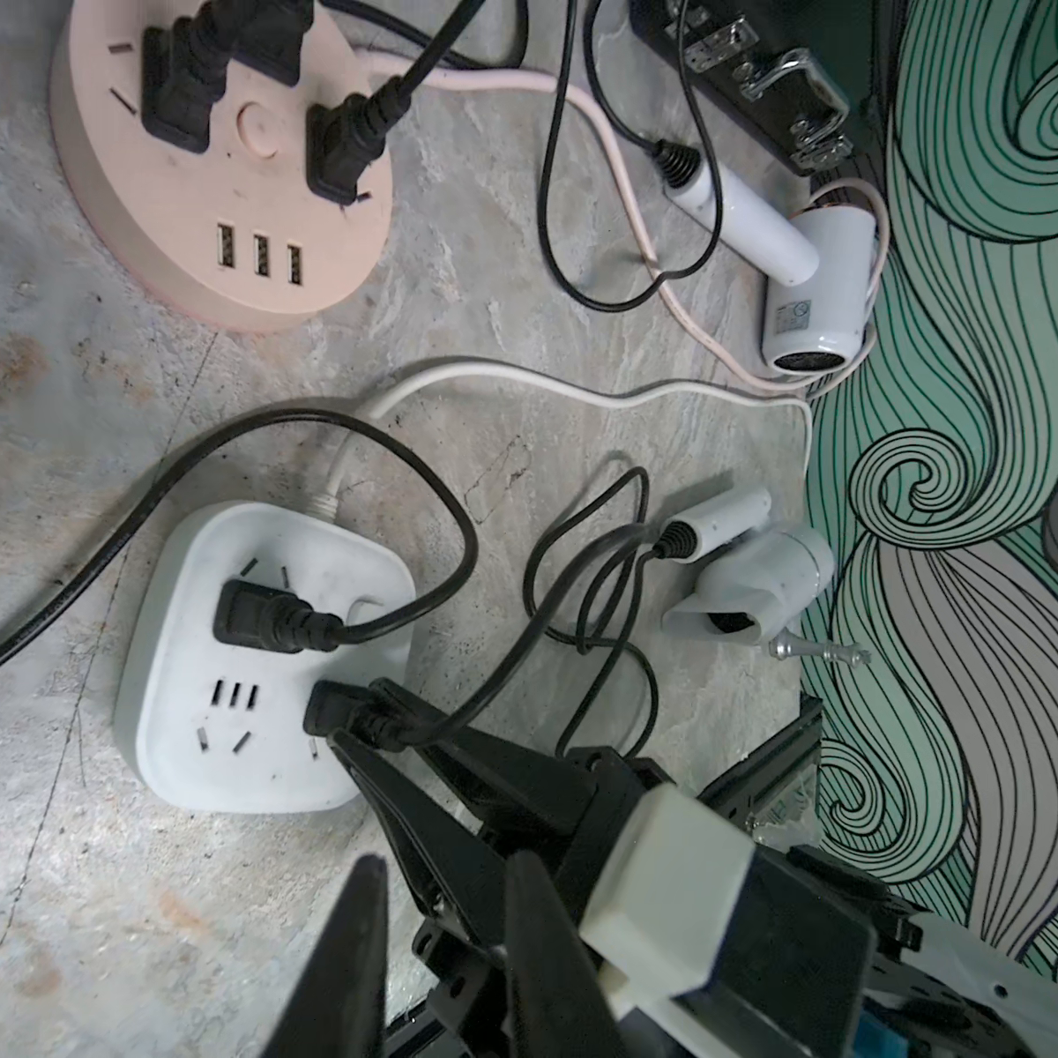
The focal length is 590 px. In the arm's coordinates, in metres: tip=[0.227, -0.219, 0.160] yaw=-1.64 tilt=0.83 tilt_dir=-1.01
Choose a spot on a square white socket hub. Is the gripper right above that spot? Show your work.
Square white socket hub: at (207, 725)
Going straight down, the gripper lands at: (185, 702)
Gap right in the image ≈ 0.008 m
Gap up in the image ≈ -0.007 m
Image right, in the arm's axes = (cos(yaw), sin(yaw)) = (cos(-1.64), sin(-1.64)) = (-0.069, -0.998)
Image up, in the arm's axes = (-sin(yaw), cos(yaw)) = (0.998, -0.069)
Move = gap right * image right + gap up * image up = 0.008 * (-0.069, -0.998) + (-0.007) * (0.998, -0.069) = (-0.008, -0.008) m
Goal = tip + move = (0.227, -0.219) + (-0.008, -0.008) = (0.219, -0.227) m
Length of the move = sqrt((-0.008)^2 + (-0.008)^2) = 0.011 m
Lined up (within 0.02 m)? 0.011 < 0.02, so yes
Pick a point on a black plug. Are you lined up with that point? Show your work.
Black plug: at (266, 619)
Going straight down, the gripper lands at: (185, 702)
Gap right in the image ≈ 0.020 m
Gap up in the image ≈ 0.025 m
Image right, in the arm's axes = (cos(yaw), sin(yaw)) = (cos(-1.64), sin(-1.64)) = (-0.069, -0.998)
Image up, in the arm's axes = (-sin(yaw), cos(yaw)) = (0.998, -0.069)
Move = gap right * image right + gap up * image up = 0.020 * (-0.069, -0.998) + 0.025 * (0.998, -0.069) = (0.024, -0.022) m
Goal = tip + move = (0.227, -0.219) + (0.024, -0.022) = (0.251, -0.241) m
Length of the move = sqrt(0.024^2 + (-0.022)^2) = 0.033 m
Lined up (within 0.02 m)? 0.033 >= 0.02, so no
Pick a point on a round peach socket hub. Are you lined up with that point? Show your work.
Round peach socket hub: at (219, 229)
Going straight down, the gripper lands at: (185, 702)
Gap right in the image ≈ 0.010 m
Gap up in the image ≈ 0.142 m
Image right, in the arm's axes = (cos(yaw), sin(yaw)) = (cos(-1.64), sin(-1.64)) = (-0.069, -0.998)
Image up, in the arm's axes = (-sin(yaw), cos(yaw)) = (0.998, -0.069)
Move = gap right * image right + gap up * image up = 0.010 * (-0.069, -0.998) + 0.142 * (0.998, -0.069) = (0.141, -0.020) m
Goal = tip + move = (0.227, -0.219) + (0.141, -0.020) = (0.368, -0.239) m
Length of the move = sqrt(0.141^2 + (-0.020)^2) = 0.142 m
Lined up (within 0.02 m)? 0.142 >= 0.02, so no
